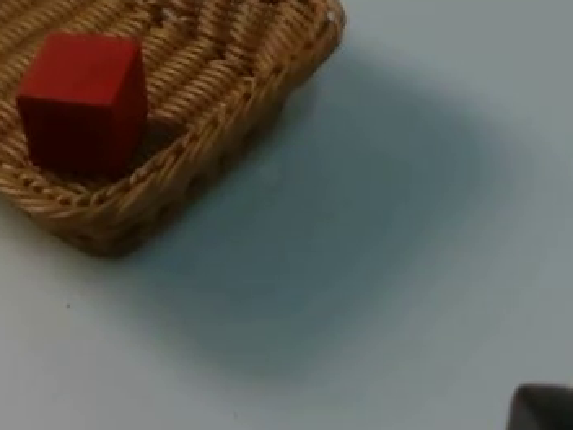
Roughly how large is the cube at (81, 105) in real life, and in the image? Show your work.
True span ≈ 7.0 cm
Opposite edges: (77, 173), (86, 36)
Apparent span = √((86 - 77)² + (173 - 36)²) = 137 px
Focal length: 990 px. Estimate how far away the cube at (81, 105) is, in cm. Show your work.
Depth = focal length × true span / apparent span = 990 × 7.0 / 137 = 50.6 cm
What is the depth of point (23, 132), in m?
0.50
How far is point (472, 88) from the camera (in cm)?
55.1
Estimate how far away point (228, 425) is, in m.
0.42
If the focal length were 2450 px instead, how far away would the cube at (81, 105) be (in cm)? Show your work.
Depth = focal length × true span / apparent span = 2450 × 7.0 / 137 = 125.2 cm
